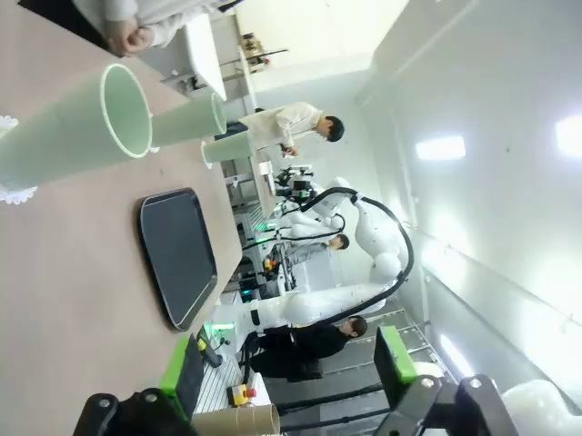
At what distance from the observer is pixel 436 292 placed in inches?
149.66

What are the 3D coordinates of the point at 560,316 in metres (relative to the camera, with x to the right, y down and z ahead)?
(1.814, 0.639, 1.603)

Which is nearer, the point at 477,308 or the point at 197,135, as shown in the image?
the point at 197,135

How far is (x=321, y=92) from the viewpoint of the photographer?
4.46 meters

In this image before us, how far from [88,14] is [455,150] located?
9.578ft

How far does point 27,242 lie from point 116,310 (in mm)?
179

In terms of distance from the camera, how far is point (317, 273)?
111.24 inches

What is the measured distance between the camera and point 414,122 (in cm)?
353.8

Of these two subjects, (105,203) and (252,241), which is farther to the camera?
(252,241)

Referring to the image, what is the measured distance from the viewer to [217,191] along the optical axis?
111.1 centimetres

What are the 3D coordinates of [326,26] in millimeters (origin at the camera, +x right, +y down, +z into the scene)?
(506, -2724, 4049)

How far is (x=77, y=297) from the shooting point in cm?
33.4

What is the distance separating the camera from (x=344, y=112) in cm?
523.3

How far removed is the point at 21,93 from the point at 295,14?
469.6 centimetres

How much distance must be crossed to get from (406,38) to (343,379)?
405.8 cm

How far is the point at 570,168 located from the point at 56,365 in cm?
224.1

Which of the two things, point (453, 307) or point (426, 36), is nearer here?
point (426, 36)

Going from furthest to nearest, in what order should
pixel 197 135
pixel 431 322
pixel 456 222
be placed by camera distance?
pixel 431 322 → pixel 456 222 → pixel 197 135

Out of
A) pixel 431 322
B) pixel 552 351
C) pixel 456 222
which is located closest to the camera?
pixel 552 351

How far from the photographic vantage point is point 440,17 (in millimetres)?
2234

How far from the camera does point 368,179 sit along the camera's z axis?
17.893ft

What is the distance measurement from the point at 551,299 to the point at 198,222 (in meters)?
2.25

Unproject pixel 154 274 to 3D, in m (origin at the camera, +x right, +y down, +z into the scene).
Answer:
(-0.232, 0.091, 0.528)
